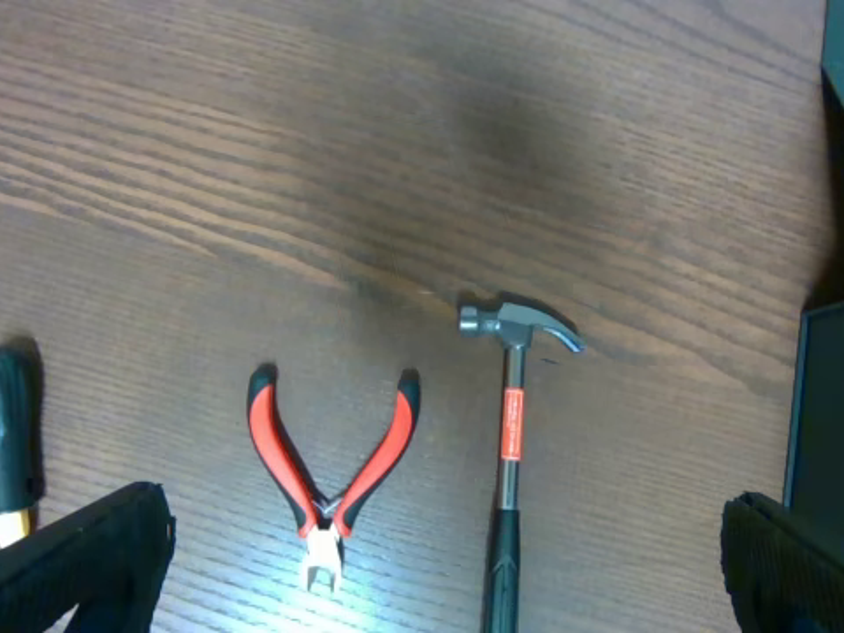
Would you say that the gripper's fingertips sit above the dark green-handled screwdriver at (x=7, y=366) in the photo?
No.
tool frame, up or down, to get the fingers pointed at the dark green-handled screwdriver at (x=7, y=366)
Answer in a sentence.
Move the gripper down.
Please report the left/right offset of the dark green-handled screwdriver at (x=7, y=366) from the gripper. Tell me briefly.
From here, 20.7 cm left.
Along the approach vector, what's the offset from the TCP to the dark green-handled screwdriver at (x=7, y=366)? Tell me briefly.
Something like 15.6 cm.
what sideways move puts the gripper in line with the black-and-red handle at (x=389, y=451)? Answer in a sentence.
That's 3.0 cm left.
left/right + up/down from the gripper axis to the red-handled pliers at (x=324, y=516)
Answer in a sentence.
Go 6.1 cm left and 13.6 cm down.
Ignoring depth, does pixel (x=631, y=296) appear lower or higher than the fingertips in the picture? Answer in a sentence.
In the picture, pixel (x=631, y=296) appears higher than the fingertips.
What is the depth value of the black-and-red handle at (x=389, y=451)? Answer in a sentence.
It's roughly 28.0 cm from the lens.
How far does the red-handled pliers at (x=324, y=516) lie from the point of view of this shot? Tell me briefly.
About 27.6 cm from the camera.
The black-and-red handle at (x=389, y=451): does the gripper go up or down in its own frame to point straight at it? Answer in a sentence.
It's down in the gripper's frame.
